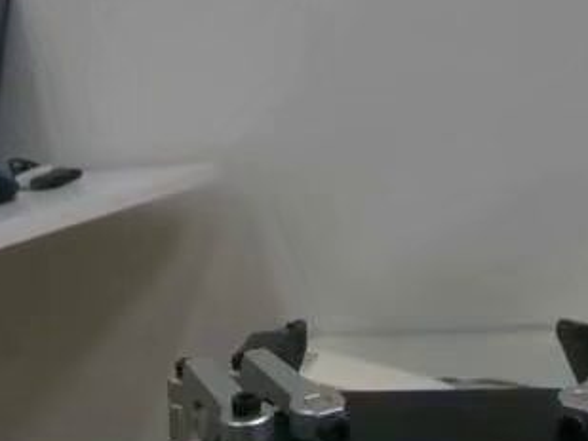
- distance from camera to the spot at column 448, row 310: 0.689 metres
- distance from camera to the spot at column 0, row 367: 0.914 metres
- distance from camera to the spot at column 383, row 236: 0.695 metres
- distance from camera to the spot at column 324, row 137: 0.692 metres
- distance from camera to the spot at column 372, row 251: 0.703 metres
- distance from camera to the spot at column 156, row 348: 0.827 metres
